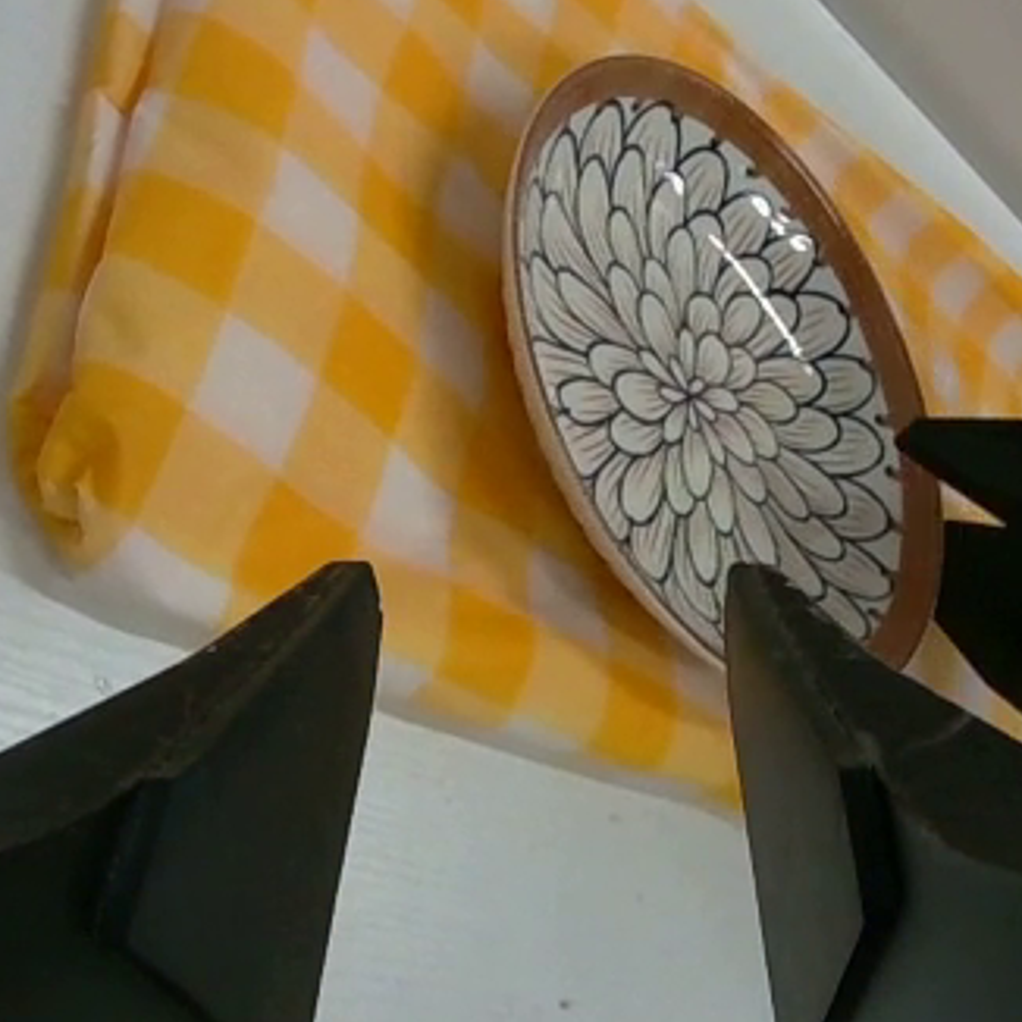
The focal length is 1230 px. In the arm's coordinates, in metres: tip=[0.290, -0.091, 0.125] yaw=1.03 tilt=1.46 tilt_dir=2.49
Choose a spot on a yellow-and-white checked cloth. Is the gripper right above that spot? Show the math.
Yellow-and-white checked cloth: pixel (264, 390)
Spot straight below the gripper: (99, 783)
Error right in the picture ≈ 0.008 m
Error up in the picture ≈ 0.080 m
Picture right, in the arm's axes = (cos(yaw), sin(yaw)) = (cos(1.03), sin(1.03)) = (0.515, 0.857)
Picture up, in the arm's axes = (-sin(yaw), cos(yaw)) = (-0.857, 0.515)
Move = error right × picture right + error up × picture up = 0.008 × (0.515, 0.857) + 0.080 × (-0.857, 0.515) = (-0.064, 0.048) m
Goal = tip + move = (0.290, -0.091) + (-0.064, 0.048) = (0.226, -0.043) m
Distance to move = √((-0.064)² + 0.048²) = 0.080 m
Lined up (within 0.02 m)? 0.080 ≥ 0.02, so no
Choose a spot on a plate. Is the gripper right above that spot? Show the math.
Plate: pixel (716, 374)
Spot straight below the gripper: (99, 783)
Error right in the picture ≈ 0.169 m
Error up in the picture ≈ 0.165 m
Picture right, in the arm's axes = (cos(yaw), sin(yaw)) = (cos(1.03), sin(1.03)) = (0.515, 0.857)
Picture up, in the arm's axes = (-sin(yaw), cos(yaw)) = (-0.857, 0.515)
Move = error right × picture right + error up × picture up = 0.169 × (0.515, 0.857) + 0.165 × (-0.857, 0.515) = (-0.054, 0.230) m
Goal = tip + move = (0.290, -0.091) + (-0.054, 0.230) = (0.236, 0.139) m
Distance to move = √((-0.054)² + 0.230²) = 0.236 m
Lined up (within 0.02 m)? 0.236 ≥ 0.02, so no
